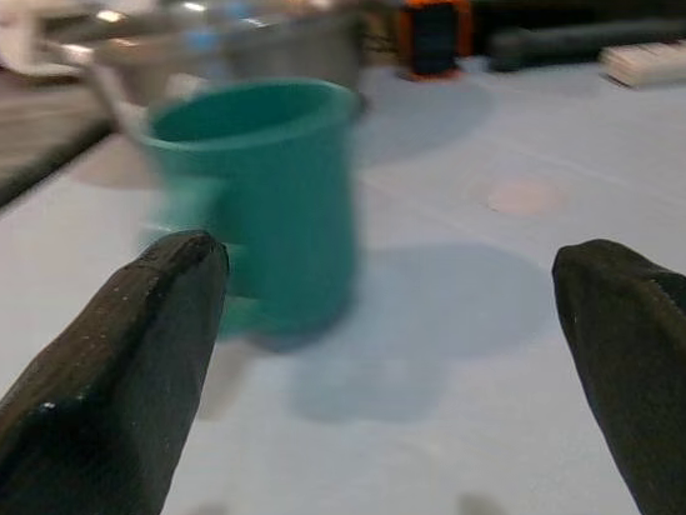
- sensor-to-surface at (28,199) distance: 416 mm.
- the surface at (404,275) depth (from camera): 252 mm.
- camera range to the surface at (625,295): 76 mm.
- the surface at (599,330) range from camera: 84 mm.
- the surface at (33,195) distance from viewpoint: 420 mm.
- the surface at (625,295) to the surface at (134,269) straight line: 75 mm.
- est. distance the surface at (28,199) to the surface at (444,25): 408 mm.
- the surface at (134,269) depth estimate: 81 mm.
